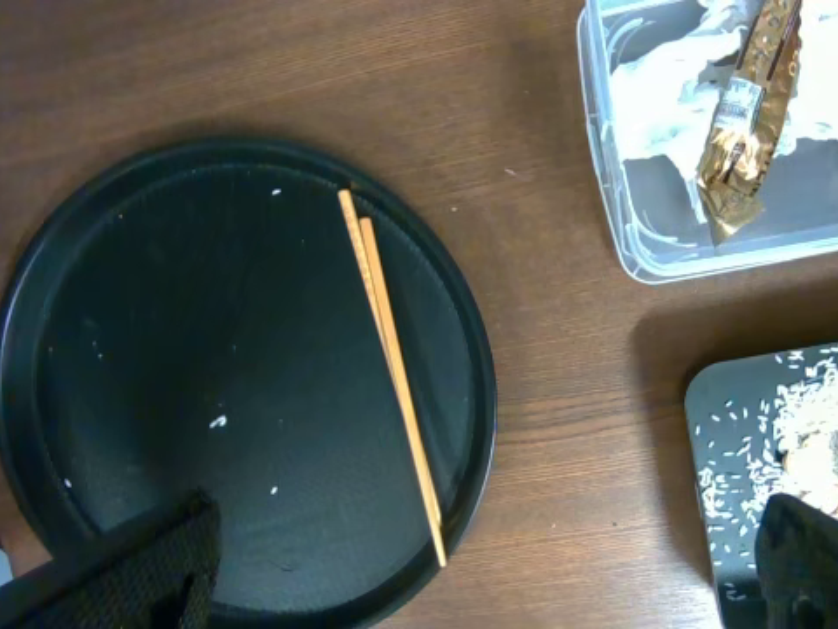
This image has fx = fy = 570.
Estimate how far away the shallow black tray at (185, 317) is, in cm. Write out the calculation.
Physical size ≈ 36.2 cm
Edges: (14, 278), (484, 484)
Apparent size = √((484 - 14)² + (484 - 278)²) = 513 px
Depth = focal length × physical size / apparent size = 570 × 36.2 / 513 = 40.2 cm
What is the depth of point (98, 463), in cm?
42.0
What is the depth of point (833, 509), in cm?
37.5
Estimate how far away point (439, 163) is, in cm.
39.1
